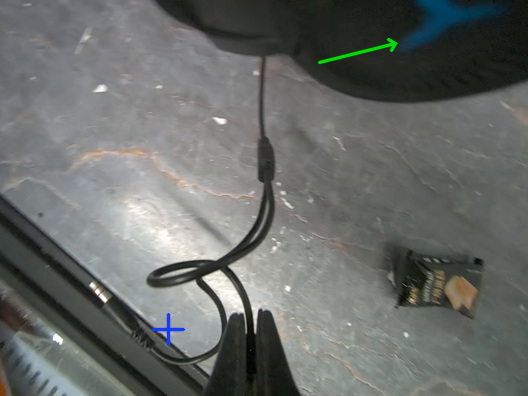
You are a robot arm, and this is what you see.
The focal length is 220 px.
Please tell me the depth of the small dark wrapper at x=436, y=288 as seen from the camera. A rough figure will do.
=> 21 cm
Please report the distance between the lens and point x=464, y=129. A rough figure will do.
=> 23 cm
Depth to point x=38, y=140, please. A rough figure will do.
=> 20 cm
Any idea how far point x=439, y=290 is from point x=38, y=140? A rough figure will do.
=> 40 cm
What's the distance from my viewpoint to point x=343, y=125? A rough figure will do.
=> 22 cm
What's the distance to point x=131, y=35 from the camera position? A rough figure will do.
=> 20 cm
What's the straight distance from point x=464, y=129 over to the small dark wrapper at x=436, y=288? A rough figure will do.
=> 14 cm
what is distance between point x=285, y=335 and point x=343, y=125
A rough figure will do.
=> 20 cm
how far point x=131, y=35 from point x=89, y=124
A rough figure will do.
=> 9 cm
